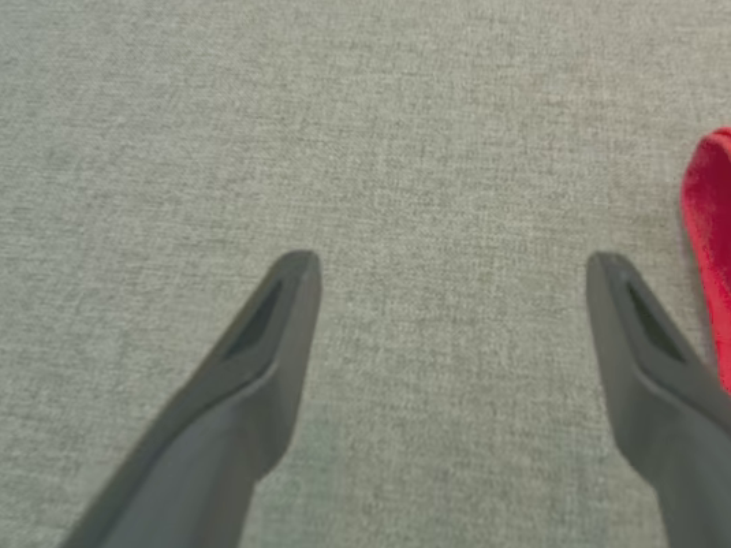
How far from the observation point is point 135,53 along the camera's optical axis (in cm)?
20.8

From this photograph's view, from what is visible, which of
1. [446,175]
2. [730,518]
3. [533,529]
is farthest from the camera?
[446,175]

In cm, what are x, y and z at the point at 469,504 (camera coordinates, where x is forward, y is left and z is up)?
(12.7, -2.0, -4.4)

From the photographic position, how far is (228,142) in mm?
180

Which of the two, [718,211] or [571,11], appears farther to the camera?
[571,11]

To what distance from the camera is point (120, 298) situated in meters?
0.158

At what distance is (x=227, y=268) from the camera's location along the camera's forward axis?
159 mm

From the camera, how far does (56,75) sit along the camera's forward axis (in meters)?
0.205

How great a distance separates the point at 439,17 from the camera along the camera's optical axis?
0.204 metres

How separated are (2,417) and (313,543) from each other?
0.236 ft

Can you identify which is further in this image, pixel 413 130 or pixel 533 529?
pixel 413 130

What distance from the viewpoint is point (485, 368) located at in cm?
13.9

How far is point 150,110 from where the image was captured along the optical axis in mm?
191

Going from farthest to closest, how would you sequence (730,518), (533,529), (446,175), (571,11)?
1. (571,11)
2. (446,175)
3. (533,529)
4. (730,518)

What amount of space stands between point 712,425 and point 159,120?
0.163m

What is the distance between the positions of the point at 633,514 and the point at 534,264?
0.056 m

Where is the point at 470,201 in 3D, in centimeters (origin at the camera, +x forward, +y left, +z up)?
(16.1, -2.6, 1.8)

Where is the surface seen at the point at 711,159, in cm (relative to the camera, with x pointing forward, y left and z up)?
(14.7, -8.1, 2.7)

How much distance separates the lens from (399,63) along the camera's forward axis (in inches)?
7.56

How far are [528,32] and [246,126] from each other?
89 mm

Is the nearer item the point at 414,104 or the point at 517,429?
the point at 517,429

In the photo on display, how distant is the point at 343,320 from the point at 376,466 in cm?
3.2

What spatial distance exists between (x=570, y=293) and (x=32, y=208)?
0.135m
